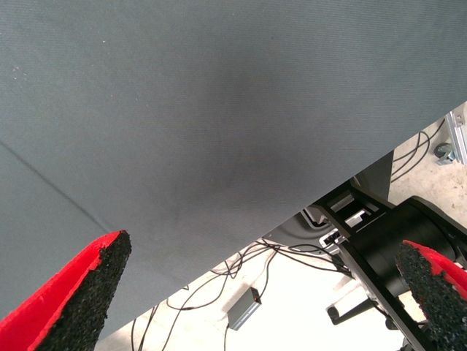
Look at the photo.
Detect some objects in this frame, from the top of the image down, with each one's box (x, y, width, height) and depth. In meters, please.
- black metal equipment frame: [313, 181, 154, 170]; 0.528 m
- black cylinder: [349, 202, 106, 94]; 0.502 m
- gray power adapter box: [228, 287, 33, 44]; 1.397 m

